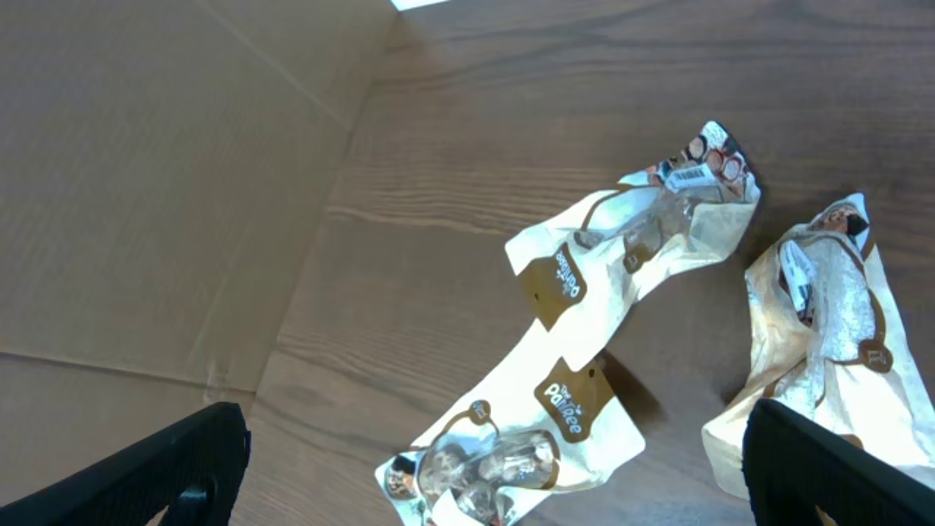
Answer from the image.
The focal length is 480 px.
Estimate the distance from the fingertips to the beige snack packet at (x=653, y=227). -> 34.6 centimetres
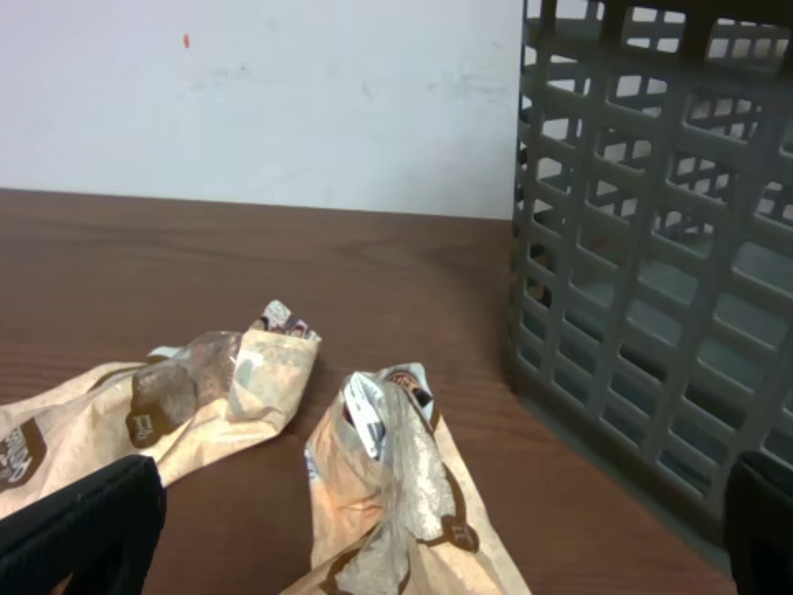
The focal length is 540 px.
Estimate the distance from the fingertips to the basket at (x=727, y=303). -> 18.0 centimetres
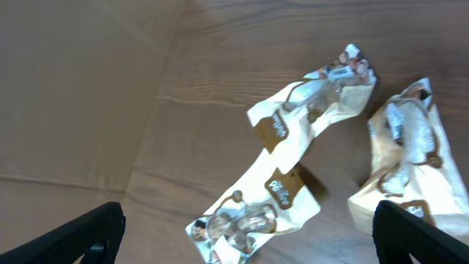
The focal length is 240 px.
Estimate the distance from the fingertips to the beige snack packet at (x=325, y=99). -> 34.3 centimetres
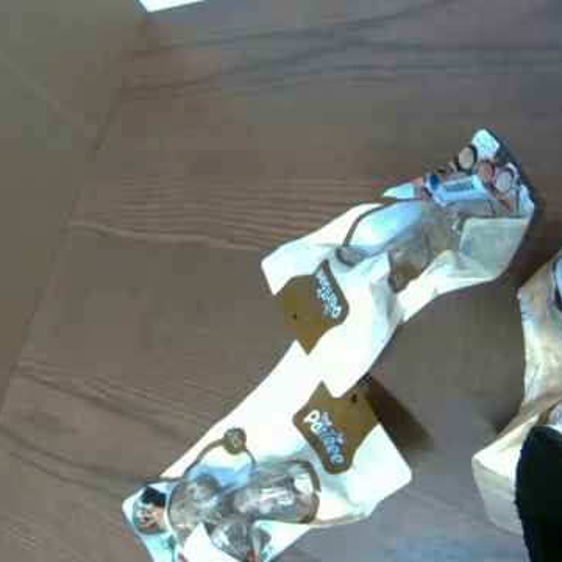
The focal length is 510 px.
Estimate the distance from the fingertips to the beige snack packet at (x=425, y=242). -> 34.7 centimetres
